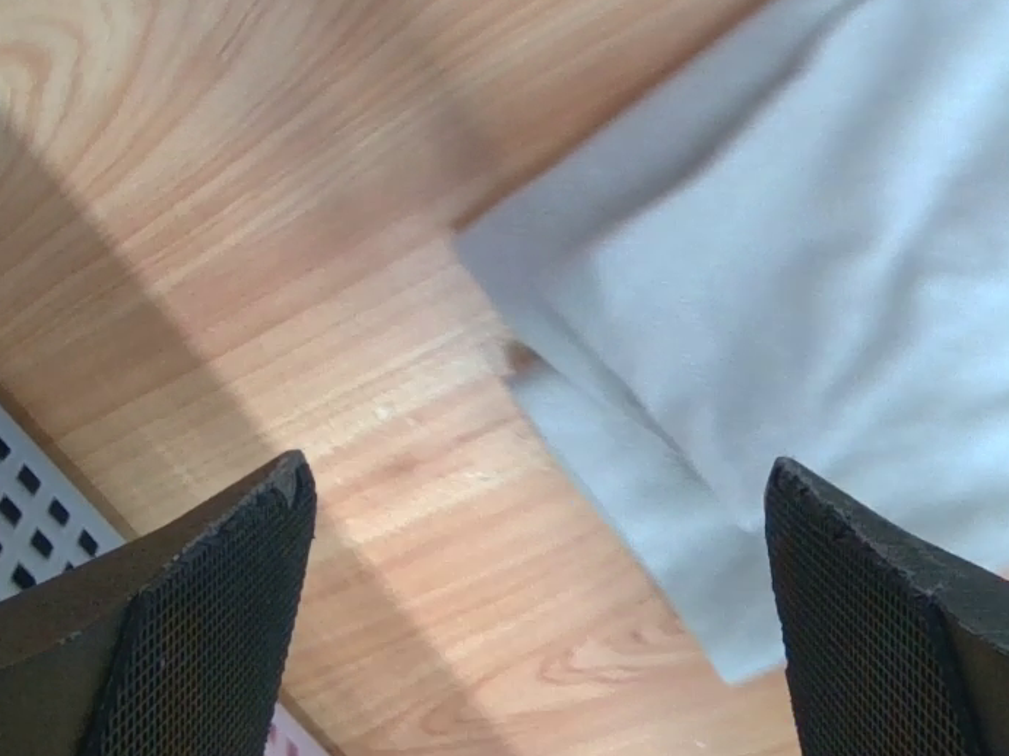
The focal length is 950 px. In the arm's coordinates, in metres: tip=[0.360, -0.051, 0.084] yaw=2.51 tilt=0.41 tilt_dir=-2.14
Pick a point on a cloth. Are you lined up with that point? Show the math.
Cloth: at (1003, 248)
Going straight down, the gripper lands at: (549, 289)
Gap right in the picture ≈ 0.103 m
Gap up in the picture ≈ 0.012 m
Picture right, in the arm's axes = (cos(yaw), sin(yaw)) = (cos(2.51), sin(2.51)) = (-0.807, 0.590)
Picture up, in the arm's axes = (-sin(yaw), cos(yaw)) = (-0.590, -0.807)
Move = gap right × picture right + gap up × picture up = 0.103 × (-0.807, 0.590) + 0.012 × (-0.590, -0.807) = (-0.090, 0.051) m
Goal = tip + move = (0.360, -0.051) + (-0.090, 0.051) = (0.270, 0.000) m
Length of the move = √((-0.090)² + 0.051²) = 0.103 m
Lined up (within 0.02 m)? 0.103 ≥ 0.02, so no
